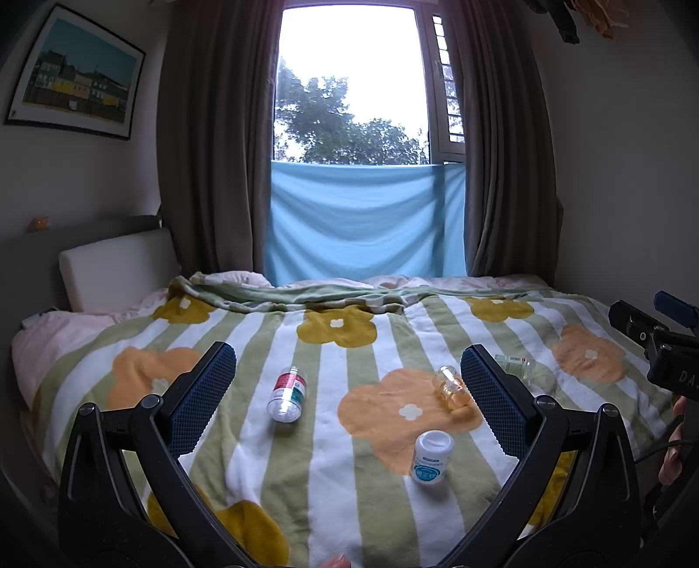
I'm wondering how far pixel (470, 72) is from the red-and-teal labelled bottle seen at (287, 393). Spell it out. One hundred forty-nine centimetres.
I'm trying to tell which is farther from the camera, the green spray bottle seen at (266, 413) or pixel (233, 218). Not in view.
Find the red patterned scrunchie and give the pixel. No red patterned scrunchie in view.
